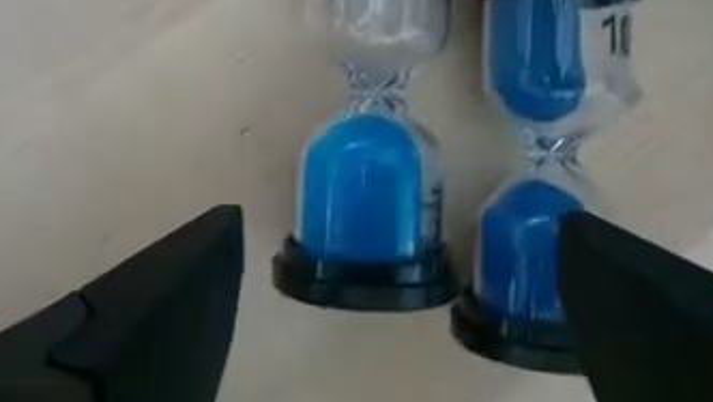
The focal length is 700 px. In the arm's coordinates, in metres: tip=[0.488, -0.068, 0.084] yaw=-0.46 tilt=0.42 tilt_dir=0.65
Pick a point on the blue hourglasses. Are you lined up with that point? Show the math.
Blue hourglasses: at (370, 97)
Going straight down, the gripper lands at: (333, 204)
Offset right in the image ≈ 0.012 m
Offset up in the image ≈ 0.026 m
Image right, in the arm's axes = (cos(yaw), sin(yaw)) = (cos(-0.46), sin(-0.46)) = (0.896, -0.444)
Image up, in the arm's axes = (-sin(yaw), cos(yaw)) = (0.444, 0.896)
Move = offset right · image right + offset up · image up = 0.012 · (0.896, -0.444) + 0.026 · (0.444, 0.896) = (0.022, 0.018) m
Goal = tip + move = (0.488, -0.068) + (0.022, 0.018) = (0.510, -0.050) m
Length of the move = √(0.022² + 0.018²) = 0.028 m
Lined up (within 0.02 m)? 0.028 ≥ 0.02, so no
